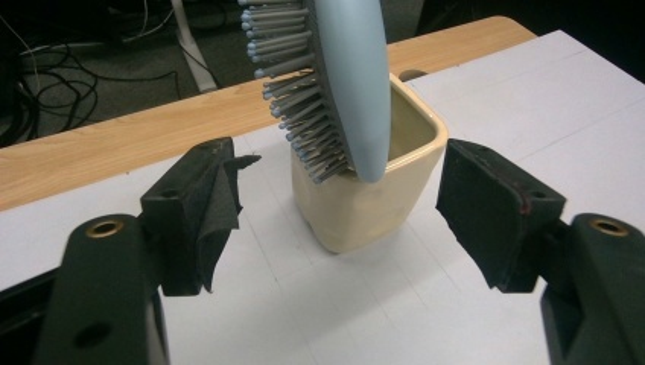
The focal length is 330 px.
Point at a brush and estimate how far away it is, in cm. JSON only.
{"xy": [317, 41], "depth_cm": 10.2}
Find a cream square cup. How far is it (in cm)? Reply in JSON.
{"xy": [352, 209], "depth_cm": 19.9}
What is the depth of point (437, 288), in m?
0.26
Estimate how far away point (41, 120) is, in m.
1.21
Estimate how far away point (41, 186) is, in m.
0.31
